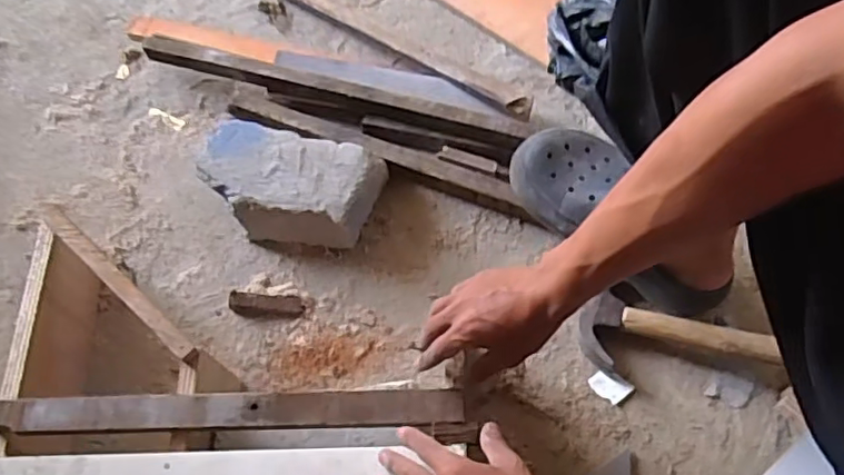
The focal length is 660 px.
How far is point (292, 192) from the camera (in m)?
0.78
